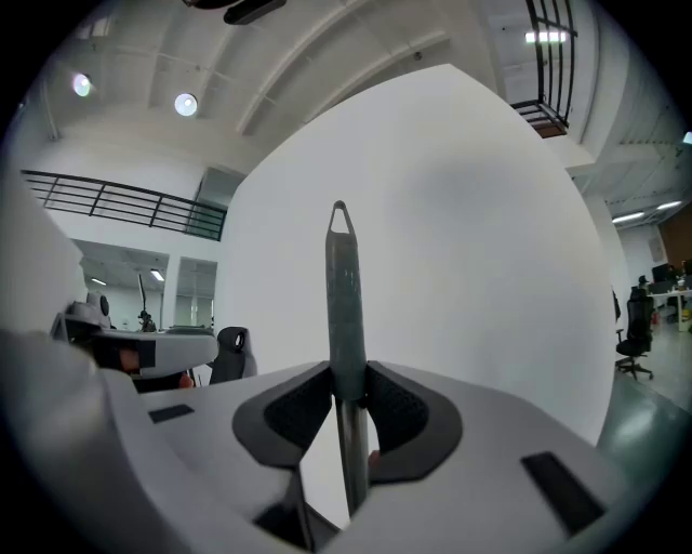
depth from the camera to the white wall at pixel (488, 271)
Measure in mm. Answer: 222 millimeters.
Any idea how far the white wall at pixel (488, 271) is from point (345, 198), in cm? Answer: approx 41.7 centimeters
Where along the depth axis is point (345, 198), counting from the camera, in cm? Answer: About 46.7 centimeters from the camera.
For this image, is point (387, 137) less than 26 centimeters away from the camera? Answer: no
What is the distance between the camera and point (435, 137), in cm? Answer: It's about 29.2 centimeters away.
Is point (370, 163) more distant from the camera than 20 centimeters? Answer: yes
